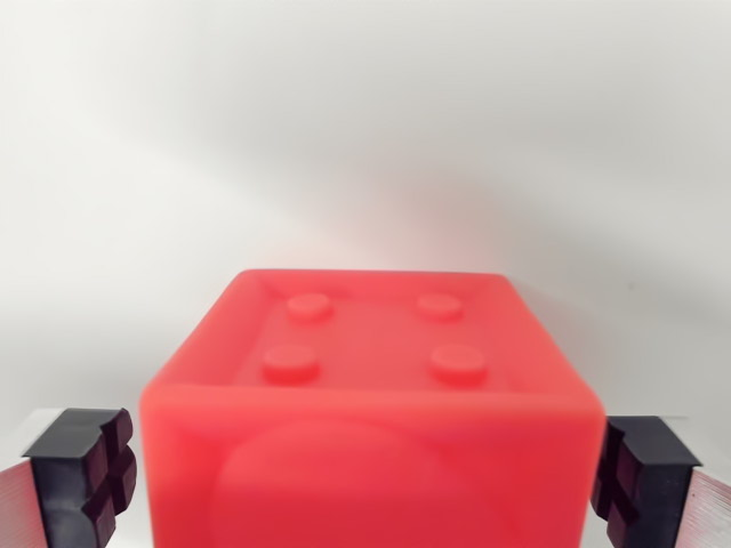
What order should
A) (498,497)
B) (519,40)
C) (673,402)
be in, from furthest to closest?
1. (673,402)
2. (519,40)
3. (498,497)

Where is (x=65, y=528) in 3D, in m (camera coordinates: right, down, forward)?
(-0.046, 0.038, 0.087)

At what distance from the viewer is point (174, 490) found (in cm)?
7.1

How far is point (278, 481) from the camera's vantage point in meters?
0.070

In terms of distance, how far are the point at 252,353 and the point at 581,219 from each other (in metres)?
0.069

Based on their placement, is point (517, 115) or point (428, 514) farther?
point (517, 115)

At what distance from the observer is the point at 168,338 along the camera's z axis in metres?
0.121

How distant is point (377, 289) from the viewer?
0.105m

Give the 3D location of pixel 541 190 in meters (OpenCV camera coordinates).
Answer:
(0.032, -0.016, 0.111)

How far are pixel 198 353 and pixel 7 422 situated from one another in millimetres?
78

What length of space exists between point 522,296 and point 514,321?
26 millimetres

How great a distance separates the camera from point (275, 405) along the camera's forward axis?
0.068 m

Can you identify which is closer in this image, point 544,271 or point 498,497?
point 498,497

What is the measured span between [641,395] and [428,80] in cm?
7.9

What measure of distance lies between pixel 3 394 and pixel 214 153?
71 millimetres

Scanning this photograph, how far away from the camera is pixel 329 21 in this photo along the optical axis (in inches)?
4.06

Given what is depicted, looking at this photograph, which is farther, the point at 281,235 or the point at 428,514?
the point at 281,235

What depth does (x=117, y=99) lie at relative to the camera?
108 millimetres

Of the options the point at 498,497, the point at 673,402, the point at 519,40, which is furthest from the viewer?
the point at 673,402

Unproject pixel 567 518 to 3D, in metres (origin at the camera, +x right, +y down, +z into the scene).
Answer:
(0.025, 0.031, 0.075)

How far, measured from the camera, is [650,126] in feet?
0.353

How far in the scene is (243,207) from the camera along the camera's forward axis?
0.113 meters
